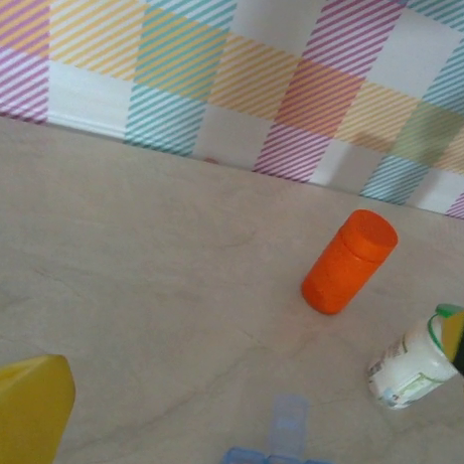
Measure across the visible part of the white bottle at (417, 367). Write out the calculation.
Actual size ≈ 4.8 cm
Endpoints: (399, 340), (432, 389)
Size in pixels = √((432 - 399)² + (389 - 340)²) = 59 px
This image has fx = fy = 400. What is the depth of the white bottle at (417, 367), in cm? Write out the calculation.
Depth = focal length × actual size / size in pixels = 400 × 4.8 / 59 = 32.5 cm
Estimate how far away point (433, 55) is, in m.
0.475
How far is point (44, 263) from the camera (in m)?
0.339
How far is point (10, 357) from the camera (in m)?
0.279
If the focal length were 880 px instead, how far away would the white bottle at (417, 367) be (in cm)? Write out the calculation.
Depth = focal length × actual size / size in pixels = 880 × 4.8 / 59 = 71.6 cm
